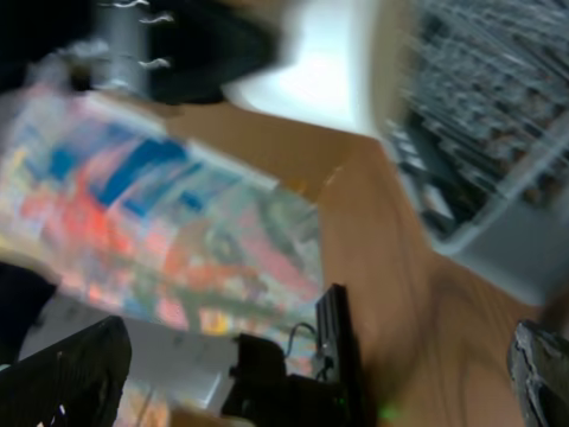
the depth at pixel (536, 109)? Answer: Roughly 14.4 in.
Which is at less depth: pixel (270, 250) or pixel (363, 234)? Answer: Pixel (363, 234) is closer to the camera.
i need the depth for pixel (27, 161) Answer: Somewhere near 37.3 in.
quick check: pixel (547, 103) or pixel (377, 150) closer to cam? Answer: I'd say pixel (547, 103).
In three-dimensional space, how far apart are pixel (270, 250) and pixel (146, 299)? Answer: Just about 16.8 in.
